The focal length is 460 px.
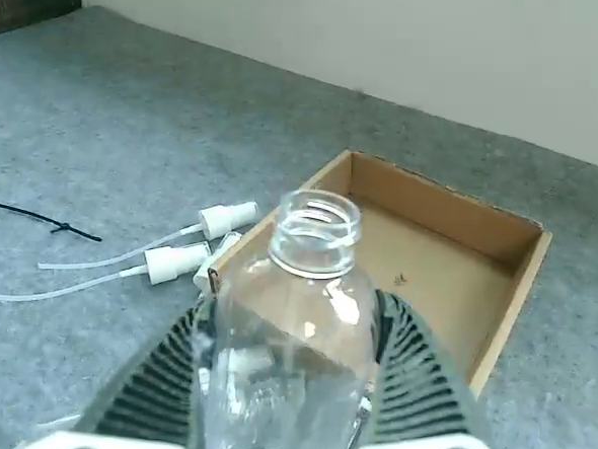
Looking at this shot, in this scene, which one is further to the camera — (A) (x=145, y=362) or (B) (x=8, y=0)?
(B) (x=8, y=0)

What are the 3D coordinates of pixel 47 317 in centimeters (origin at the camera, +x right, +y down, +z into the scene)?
(-15.5, 5.7, 28.7)

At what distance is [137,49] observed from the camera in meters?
0.569

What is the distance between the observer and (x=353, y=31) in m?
0.466

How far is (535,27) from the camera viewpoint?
372mm

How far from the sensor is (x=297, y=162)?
0.406 meters

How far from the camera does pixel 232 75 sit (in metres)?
0.523

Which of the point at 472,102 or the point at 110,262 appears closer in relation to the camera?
the point at 110,262

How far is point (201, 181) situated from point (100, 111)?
159 millimetres

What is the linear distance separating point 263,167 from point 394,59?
183 millimetres

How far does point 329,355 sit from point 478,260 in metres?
0.245

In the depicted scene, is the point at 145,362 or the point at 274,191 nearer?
the point at 145,362

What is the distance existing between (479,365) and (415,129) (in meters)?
0.280

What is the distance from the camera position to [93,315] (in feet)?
0.947

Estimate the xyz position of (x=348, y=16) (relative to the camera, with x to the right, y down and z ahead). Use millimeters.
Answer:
(50, -210, 459)

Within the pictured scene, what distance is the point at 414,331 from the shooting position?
105 millimetres

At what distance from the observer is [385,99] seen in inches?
19.24
